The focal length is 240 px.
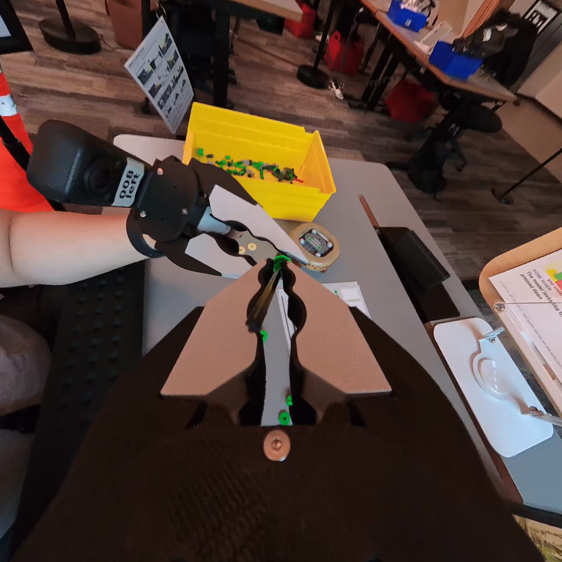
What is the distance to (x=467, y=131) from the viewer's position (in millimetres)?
3236

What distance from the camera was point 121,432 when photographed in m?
0.056

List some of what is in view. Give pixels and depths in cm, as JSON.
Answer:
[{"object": "black box", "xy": [413, 258], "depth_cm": 52.5}, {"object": "white tray", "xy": [492, 395], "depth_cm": 42.7}, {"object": "grey table", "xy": [380, 212], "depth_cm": 63.2}, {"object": "black axle", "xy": [261, 301], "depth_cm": 10.2}, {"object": "yellow bin", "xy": [322, 170], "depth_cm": 51.2}]

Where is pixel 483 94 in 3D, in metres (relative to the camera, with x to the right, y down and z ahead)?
(1.460, -1.346, 1.704)

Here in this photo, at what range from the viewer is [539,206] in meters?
2.649

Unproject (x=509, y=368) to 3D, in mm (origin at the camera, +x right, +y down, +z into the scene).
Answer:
(456, 175, 472)

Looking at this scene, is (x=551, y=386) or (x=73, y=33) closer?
(x=551, y=386)

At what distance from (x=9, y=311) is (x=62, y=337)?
22.4 centimetres

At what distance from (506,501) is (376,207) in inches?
23.48

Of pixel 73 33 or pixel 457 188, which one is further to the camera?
pixel 457 188

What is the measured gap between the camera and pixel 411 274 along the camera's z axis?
0.542 m

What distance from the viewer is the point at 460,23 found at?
5.203 feet

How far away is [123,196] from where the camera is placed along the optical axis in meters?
0.192

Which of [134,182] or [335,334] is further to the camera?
[134,182]

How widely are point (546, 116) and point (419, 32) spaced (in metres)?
5.399

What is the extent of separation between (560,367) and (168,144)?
0.802 meters

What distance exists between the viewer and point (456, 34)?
1652mm

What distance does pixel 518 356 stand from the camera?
4.752 feet
